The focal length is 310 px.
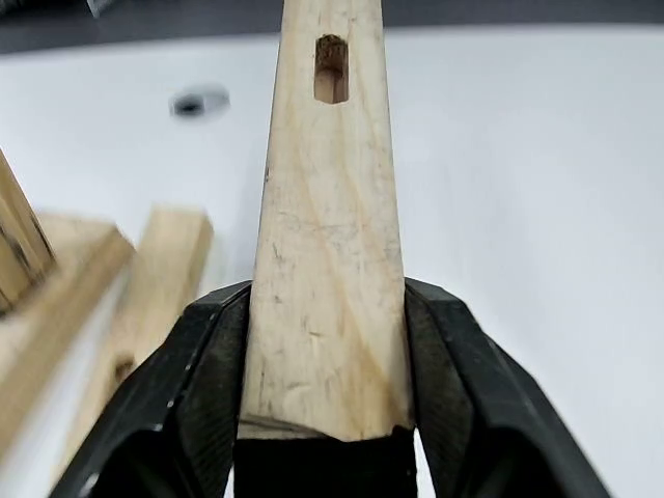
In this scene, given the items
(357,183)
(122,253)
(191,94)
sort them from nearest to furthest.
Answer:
(357,183) → (122,253) → (191,94)

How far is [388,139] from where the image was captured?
0.348 ft

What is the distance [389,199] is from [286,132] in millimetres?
41

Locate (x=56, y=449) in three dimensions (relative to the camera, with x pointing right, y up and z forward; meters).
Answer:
(-0.129, -0.086, 0.147)

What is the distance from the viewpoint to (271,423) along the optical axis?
71 millimetres

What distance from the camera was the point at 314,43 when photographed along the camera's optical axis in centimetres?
11.9

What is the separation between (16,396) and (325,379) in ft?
0.551

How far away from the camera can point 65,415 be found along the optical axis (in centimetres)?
15.5

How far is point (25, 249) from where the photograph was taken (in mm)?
151

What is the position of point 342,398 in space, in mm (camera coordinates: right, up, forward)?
(3, -30, 73)

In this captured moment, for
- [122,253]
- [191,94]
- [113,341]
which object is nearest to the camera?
[113,341]

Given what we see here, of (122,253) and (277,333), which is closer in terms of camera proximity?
(277,333)

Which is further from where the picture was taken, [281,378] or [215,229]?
[215,229]

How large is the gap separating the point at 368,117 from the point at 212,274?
0.441ft

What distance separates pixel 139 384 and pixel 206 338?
0.044ft

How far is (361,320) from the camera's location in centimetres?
8.0

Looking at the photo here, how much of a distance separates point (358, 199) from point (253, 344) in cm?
5.1

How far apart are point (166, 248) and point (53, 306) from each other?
6.3 cm

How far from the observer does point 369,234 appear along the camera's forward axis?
0.090m

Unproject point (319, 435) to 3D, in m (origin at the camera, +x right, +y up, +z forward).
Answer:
(-0.002, -0.037, 0.070)

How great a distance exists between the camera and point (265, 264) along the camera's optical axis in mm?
86

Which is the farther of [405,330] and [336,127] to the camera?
[336,127]

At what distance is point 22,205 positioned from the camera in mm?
147
